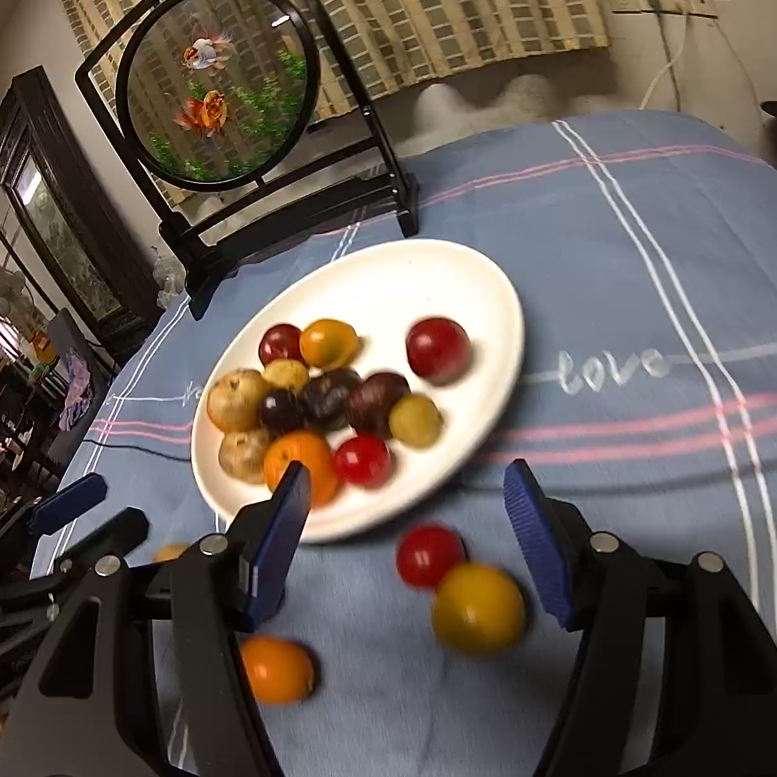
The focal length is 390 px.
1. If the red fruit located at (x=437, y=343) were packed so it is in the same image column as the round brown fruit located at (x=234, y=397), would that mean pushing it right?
no
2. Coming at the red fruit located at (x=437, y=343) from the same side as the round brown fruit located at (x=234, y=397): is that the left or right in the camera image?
left
